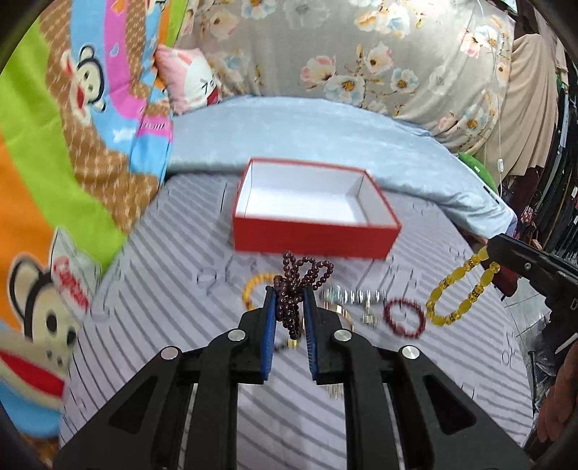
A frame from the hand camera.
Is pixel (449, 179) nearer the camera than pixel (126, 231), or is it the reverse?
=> Pixel (126, 231)
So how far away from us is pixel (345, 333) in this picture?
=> 0.076 m
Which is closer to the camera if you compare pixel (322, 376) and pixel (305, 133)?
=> Pixel (322, 376)
